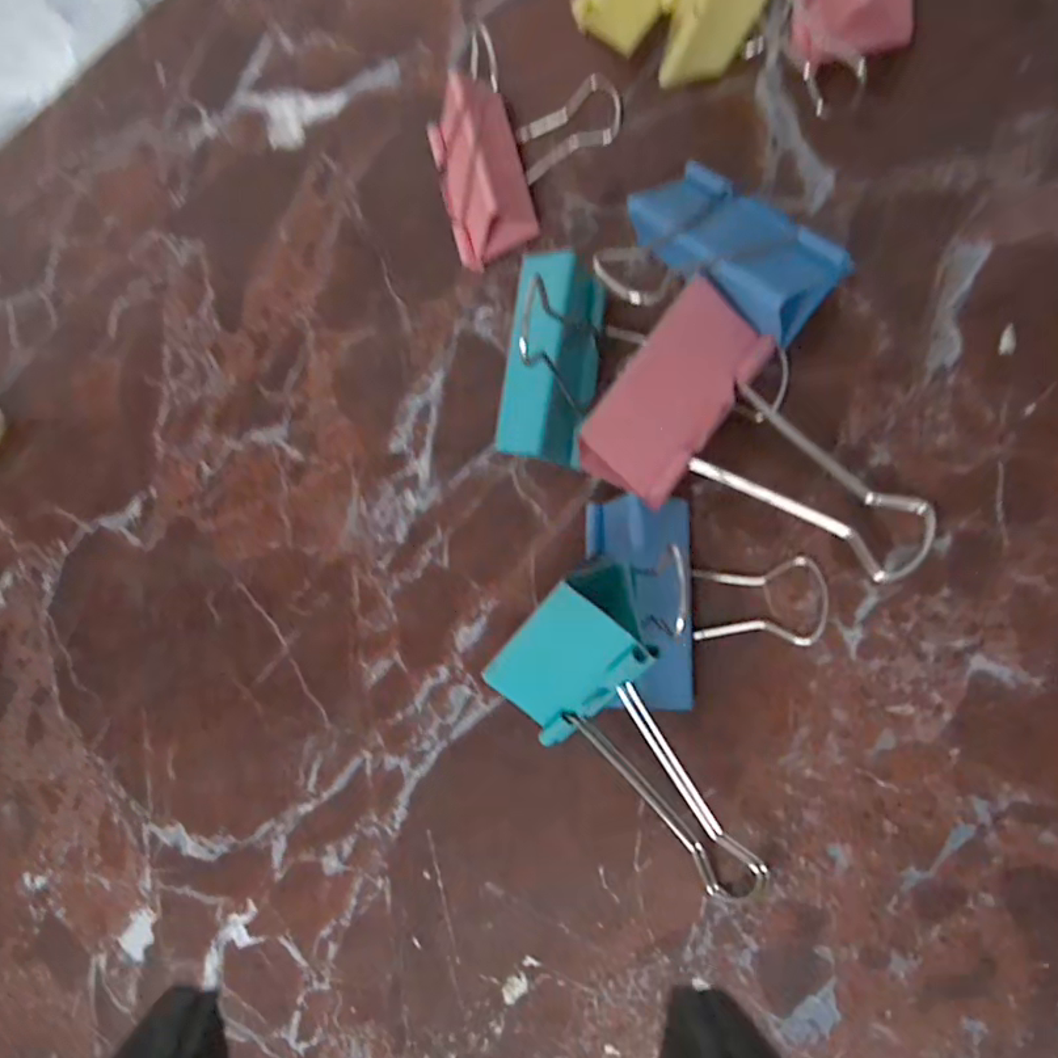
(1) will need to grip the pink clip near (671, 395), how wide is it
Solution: 1.1 inches
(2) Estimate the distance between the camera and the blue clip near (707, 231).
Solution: 8.8 inches
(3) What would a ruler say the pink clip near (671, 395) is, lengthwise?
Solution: 2.0 inches
